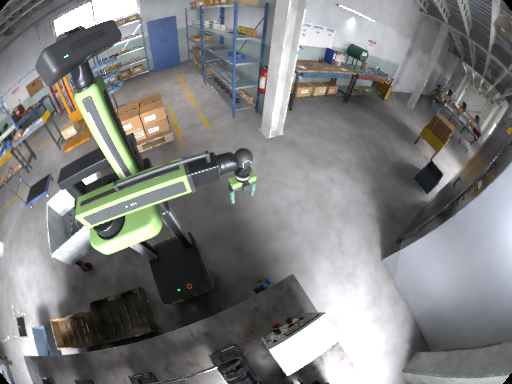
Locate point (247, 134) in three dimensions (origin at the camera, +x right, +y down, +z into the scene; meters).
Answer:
(-0.135, -0.911, 2.896)

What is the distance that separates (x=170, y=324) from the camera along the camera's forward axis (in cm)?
135.0

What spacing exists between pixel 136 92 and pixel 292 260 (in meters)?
5.26

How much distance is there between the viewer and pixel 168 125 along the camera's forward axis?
259.4 centimetres

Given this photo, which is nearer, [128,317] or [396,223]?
[128,317]

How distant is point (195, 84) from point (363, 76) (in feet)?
13.55

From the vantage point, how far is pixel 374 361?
1142mm

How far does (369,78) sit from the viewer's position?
3.58m

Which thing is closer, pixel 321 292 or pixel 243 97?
pixel 321 292

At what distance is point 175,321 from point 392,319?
2344 mm

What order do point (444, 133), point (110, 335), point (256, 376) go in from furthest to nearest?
point (444, 133) > point (110, 335) > point (256, 376)

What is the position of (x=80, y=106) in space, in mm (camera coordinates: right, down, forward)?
(-469, -228, 310)

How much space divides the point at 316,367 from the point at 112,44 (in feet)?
5.11

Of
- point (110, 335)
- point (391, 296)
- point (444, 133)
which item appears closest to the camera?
point (110, 335)

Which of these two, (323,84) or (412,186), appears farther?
(323,84)

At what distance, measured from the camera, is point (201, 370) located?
0.59 meters

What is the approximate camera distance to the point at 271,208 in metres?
2.17

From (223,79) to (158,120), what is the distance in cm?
135.2

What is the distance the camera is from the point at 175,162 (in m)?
0.56

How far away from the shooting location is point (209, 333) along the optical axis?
2.477 ft

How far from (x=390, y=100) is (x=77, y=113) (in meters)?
9.19

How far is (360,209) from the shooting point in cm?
224.3

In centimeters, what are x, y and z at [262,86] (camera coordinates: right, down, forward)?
(9.9, -160.4, 256.3)
